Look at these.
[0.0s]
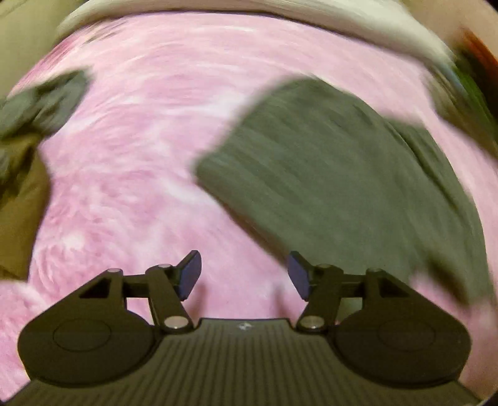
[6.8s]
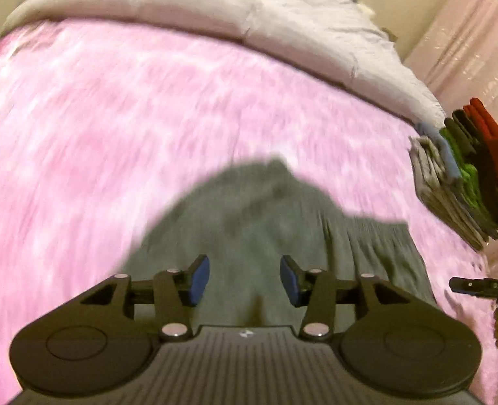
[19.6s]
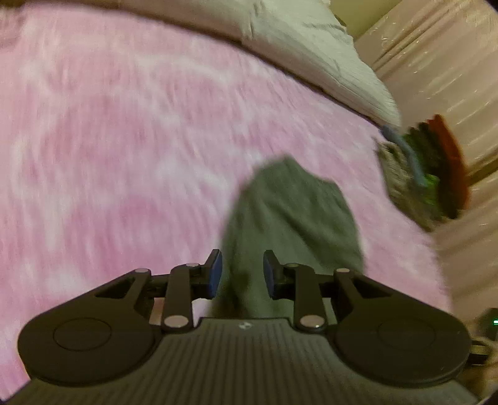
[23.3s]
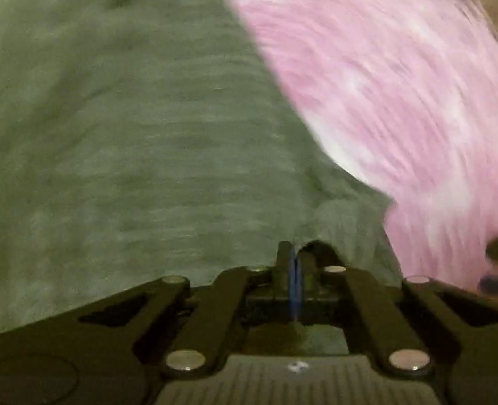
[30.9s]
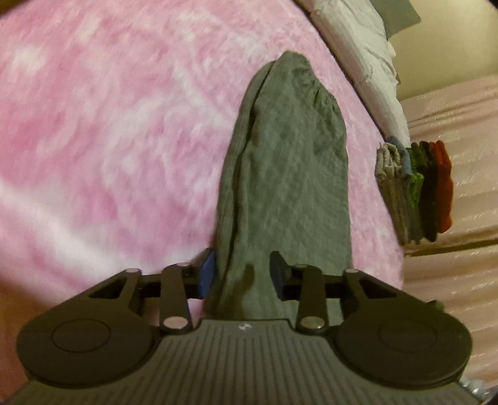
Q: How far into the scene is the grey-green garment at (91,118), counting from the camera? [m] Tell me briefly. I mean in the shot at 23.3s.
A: 0.181 metres.
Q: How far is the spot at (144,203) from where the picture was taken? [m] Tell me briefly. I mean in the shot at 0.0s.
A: 0.226 metres or so.
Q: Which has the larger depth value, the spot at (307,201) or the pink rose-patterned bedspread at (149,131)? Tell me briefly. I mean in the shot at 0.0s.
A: The farther one is the pink rose-patterned bedspread at (149,131).
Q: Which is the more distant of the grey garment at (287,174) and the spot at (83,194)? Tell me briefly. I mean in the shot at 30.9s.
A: That's the grey garment at (287,174).
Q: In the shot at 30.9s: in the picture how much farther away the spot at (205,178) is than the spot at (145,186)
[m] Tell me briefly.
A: It's 0.039 metres farther away.
